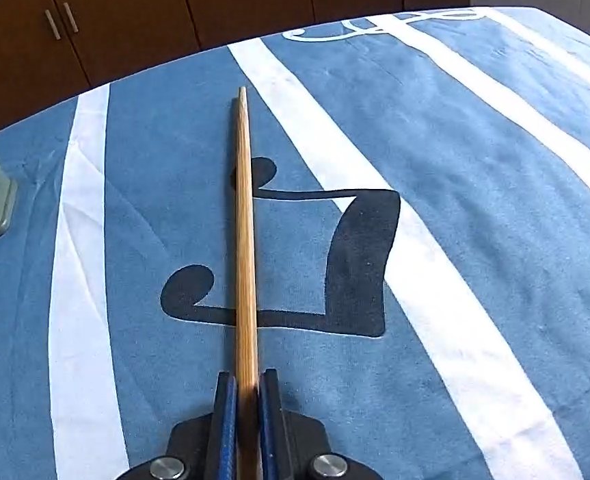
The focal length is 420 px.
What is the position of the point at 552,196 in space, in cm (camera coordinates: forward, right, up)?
(17.5, 12.3, 2.3)

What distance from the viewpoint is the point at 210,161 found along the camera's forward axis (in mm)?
215

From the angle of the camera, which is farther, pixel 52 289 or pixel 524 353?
pixel 52 289

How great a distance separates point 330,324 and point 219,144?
0.128m

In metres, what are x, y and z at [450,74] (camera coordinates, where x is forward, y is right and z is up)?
(0.264, 0.109, 0.115)

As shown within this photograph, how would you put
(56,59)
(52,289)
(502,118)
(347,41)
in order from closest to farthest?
(52,289), (502,118), (347,41), (56,59)

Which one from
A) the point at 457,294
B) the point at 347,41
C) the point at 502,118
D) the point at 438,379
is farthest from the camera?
the point at 347,41

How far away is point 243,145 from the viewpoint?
0.212m

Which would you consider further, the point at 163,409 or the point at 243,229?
the point at 243,229

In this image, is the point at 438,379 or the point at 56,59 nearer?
the point at 438,379

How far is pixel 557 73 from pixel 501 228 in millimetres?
204

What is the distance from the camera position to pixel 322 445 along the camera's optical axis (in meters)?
0.088

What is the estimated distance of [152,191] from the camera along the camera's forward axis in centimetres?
20.4

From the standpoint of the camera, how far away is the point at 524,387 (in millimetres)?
117

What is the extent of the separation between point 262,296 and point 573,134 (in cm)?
20.8

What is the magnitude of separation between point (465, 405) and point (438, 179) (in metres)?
0.107

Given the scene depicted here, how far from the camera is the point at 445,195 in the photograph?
0.180 m

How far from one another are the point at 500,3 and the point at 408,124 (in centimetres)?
165.0

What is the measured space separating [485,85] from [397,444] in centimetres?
23.7

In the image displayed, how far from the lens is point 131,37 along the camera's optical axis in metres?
1.144

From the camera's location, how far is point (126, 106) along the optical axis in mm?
276

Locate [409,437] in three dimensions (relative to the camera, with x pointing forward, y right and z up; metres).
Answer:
(0.112, 0.035, -0.057)

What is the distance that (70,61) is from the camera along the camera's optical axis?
43.26 inches
